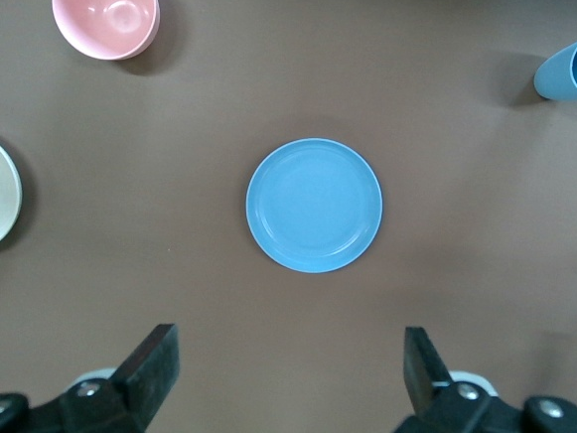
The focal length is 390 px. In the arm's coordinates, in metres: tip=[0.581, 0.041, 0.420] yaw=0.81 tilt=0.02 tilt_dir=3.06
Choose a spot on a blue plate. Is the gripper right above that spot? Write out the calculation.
Blue plate: at (314, 194)
Where the gripper would land: (314, 208)
Gap right in the image ≈ 0.001 m
Gap up in the image ≈ 0.021 m
Image right, in the arm's axes = (cos(yaw), sin(yaw)) = (cos(0.81), sin(0.81)) = (0.689, 0.724)
Image up, in the arm's axes = (-sin(yaw), cos(yaw)) = (-0.724, 0.689)
Move = gap right * image right + gap up * image up = 0.001 * (0.689, 0.724) + 0.021 * (-0.724, 0.689) = (-0.015, 0.015) m
New position = tip + move = (0.581, 0.041) + (-0.015, 0.015) = (0.566, 0.056) m
Distance to move = sqrt((-0.015)^2 + 0.015^2) = 0.021 m
Lined up (within 0.02 m)? 0.021 >= 0.02, so no
